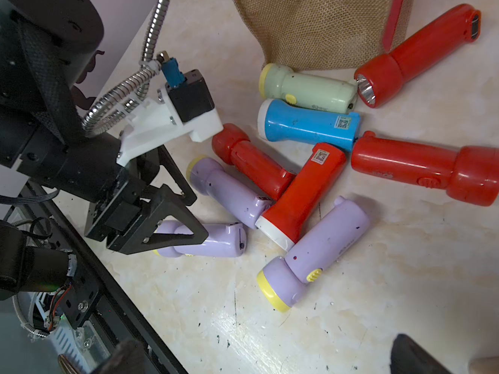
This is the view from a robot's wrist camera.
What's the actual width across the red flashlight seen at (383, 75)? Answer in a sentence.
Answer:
The true width of the red flashlight seen at (383, 75) is 3.6 centimetres.
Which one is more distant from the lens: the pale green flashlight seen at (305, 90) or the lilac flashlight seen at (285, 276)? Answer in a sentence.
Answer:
Between the pale green flashlight seen at (305, 90) and the lilac flashlight seen at (285, 276), the one lying at greater depth is the pale green flashlight.
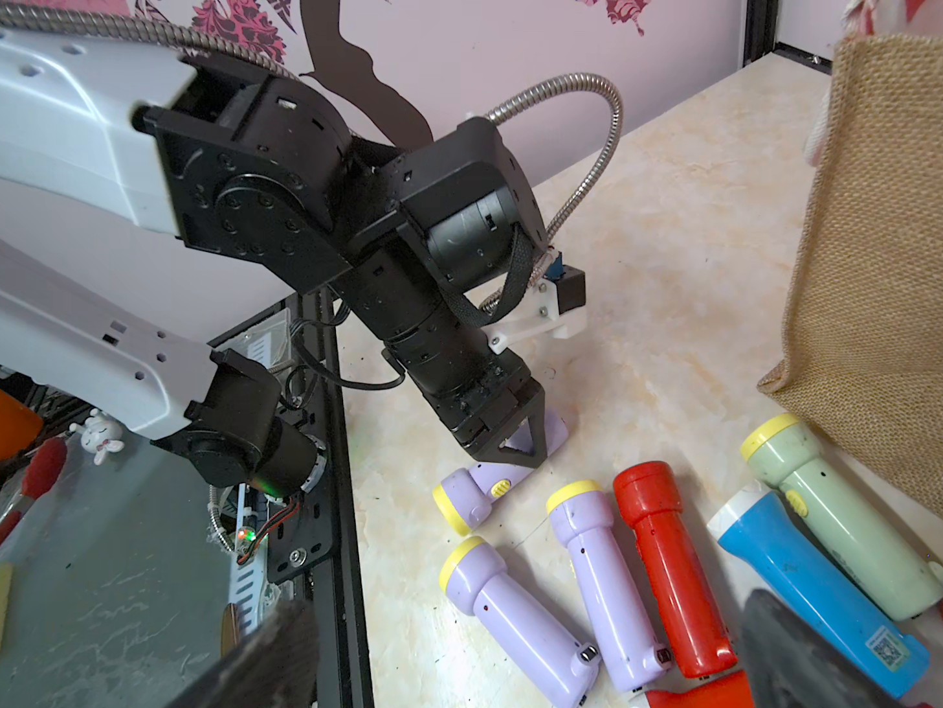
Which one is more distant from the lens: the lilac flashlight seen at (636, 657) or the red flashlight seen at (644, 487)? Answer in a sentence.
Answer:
Between the lilac flashlight seen at (636, 657) and the red flashlight seen at (644, 487), the one lying at greater depth is the red flashlight.
